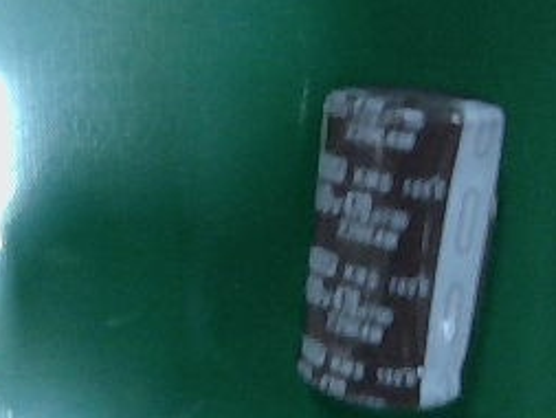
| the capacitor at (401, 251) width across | 3.3 cm. |
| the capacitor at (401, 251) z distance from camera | 18.6 cm. |
